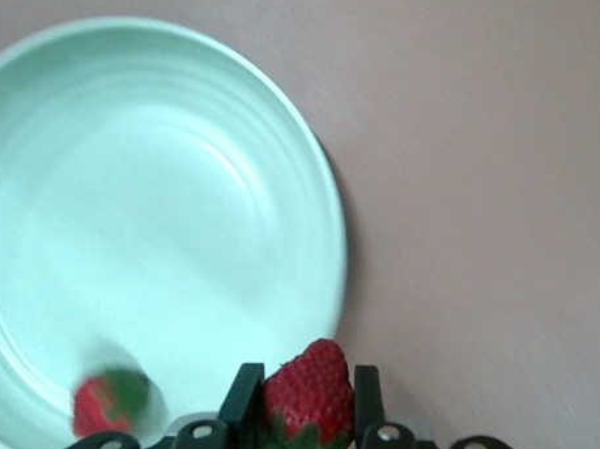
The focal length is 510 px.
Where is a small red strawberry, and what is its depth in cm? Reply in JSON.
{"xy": [307, 396], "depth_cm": 13.5}
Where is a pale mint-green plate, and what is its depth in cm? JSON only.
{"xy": [128, 197], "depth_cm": 23.4}
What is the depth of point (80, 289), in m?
0.236
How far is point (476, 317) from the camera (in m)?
0.223
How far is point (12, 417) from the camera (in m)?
0.229
